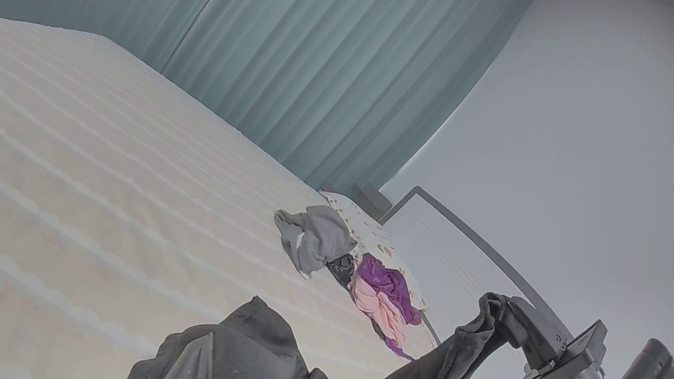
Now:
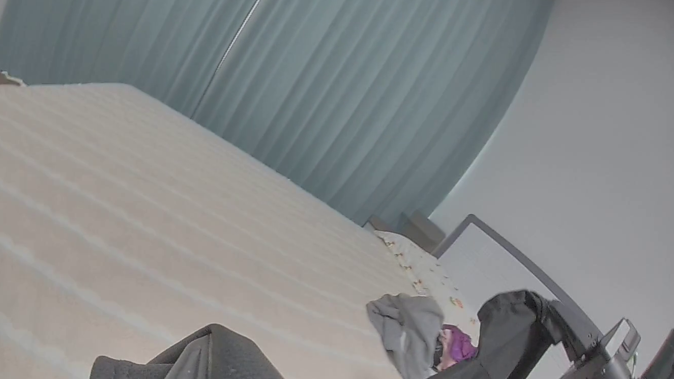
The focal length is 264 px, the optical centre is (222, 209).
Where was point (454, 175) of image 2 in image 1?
[407, 153]
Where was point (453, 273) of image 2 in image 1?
[393, 236]
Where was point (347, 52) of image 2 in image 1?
[310, 26]
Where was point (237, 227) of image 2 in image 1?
[166, 129]
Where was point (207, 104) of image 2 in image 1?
[176, 62]
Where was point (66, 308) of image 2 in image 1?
[18, 116]
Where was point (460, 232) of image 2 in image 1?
[405, 202]
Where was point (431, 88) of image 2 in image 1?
[389, 67]
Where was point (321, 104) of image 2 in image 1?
[281, 70]
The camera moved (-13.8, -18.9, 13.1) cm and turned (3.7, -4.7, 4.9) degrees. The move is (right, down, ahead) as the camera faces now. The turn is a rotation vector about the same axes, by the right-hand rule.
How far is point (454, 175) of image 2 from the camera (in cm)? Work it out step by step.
Same point in image 1: (407, 153)
Lens distortion: too large to triangulate
Depth by eye: about 141.5 cm
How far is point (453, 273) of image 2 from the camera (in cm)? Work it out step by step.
Same point in image 1: (393, 236)
Lens distortion: too large to triangulate
Depth by eye: about 113.1 cm
